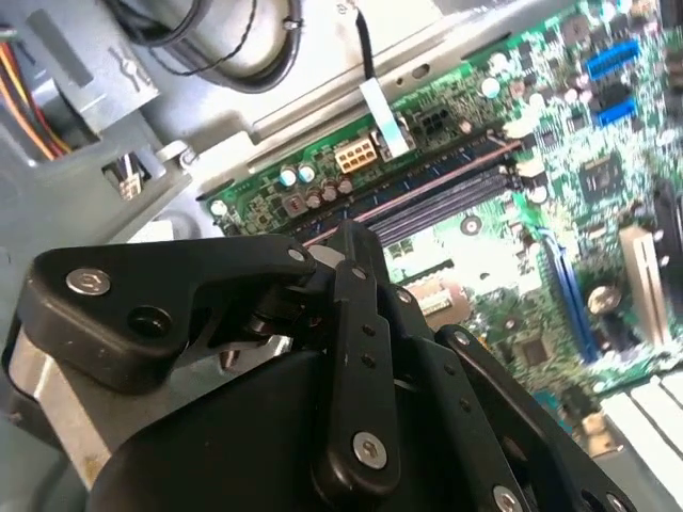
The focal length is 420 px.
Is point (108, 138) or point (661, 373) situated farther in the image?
point (661, 373)

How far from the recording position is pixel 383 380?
0.256ft

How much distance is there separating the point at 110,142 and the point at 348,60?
117 millimetres

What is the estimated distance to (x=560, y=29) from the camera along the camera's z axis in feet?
0.634

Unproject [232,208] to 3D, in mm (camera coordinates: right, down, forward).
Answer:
(-59, -25, 229)

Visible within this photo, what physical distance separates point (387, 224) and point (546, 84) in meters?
0.103

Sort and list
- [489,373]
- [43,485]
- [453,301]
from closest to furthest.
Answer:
[489,373] < [43,485] < [453,301]

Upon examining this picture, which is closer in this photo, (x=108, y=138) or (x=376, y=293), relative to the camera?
(x=376, y=293)

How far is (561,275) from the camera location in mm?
240

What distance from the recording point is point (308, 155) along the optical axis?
215mm

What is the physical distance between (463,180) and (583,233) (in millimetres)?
82

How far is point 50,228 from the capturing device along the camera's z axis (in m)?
0.126

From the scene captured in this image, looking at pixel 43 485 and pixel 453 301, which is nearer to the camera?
pixel 43 485

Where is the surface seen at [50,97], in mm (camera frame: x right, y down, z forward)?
(-143, -78, 205)

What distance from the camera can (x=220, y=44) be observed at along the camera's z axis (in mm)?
204

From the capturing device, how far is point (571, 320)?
0.257m

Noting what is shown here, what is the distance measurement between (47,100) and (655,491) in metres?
0.385

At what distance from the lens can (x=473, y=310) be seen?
10.19 inches

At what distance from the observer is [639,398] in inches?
11.12

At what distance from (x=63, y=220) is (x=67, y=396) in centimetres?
9.0

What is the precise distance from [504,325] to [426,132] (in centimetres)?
13.8

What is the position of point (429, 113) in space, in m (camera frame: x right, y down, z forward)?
(0.043, -0.069, 0.206)

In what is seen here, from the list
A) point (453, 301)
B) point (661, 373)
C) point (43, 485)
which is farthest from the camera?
point (661, 373)
